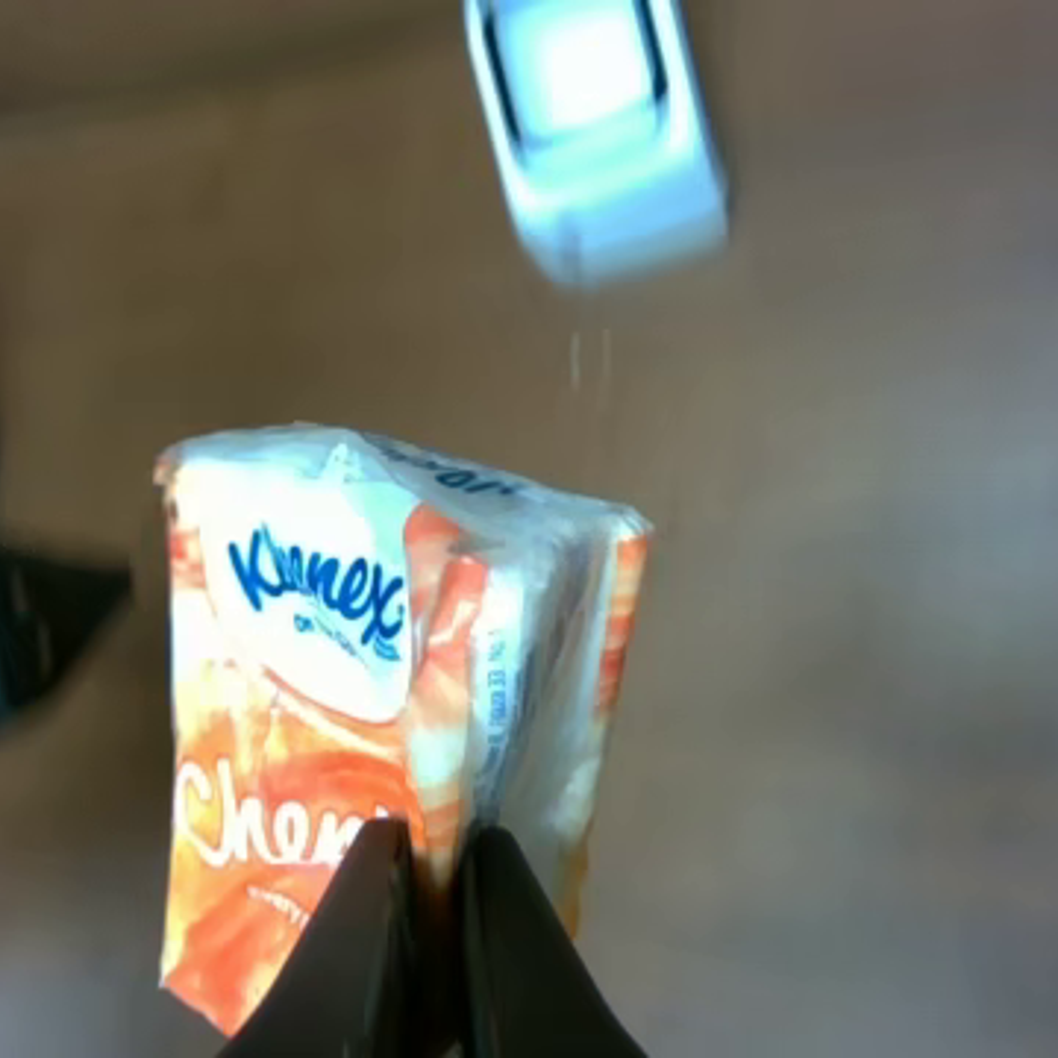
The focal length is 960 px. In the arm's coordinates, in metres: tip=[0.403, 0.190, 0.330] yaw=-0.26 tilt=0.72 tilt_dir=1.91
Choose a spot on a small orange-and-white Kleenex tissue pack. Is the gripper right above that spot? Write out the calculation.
Small orange-and-white Kleenex tissue pack: at (395, 706)
Spot straight below the gripper: (821, 717)
Offset right in the picture: about -0.001 m
Offset up in the picture: about 0.016 m
Picture right, in the arm's axes = (cos(yaw), sin(yaw)) = (cos(-0.26), sin(-0.26)) = (0.966, -0.257)
Picture up, in the arm's axes = (-sin(yaw), cos(yaw)) = (0.257, 0.966)
Move = offset right * picture right + offset up * picture up = -0.001 * (0.966, -0.257) + 0.016 * (0.257, 0.966) = (0.003, 0.016) m
Target = tip + move = (0.403, 0.190) + (0.003, 0.016) = (0.406, 0.206) m
Distance to move = sqrt(0.003^2 + 0.016^2) = 0.016 m
Lined up (within 0.02 m)? 0.016 < 0.02, so yes
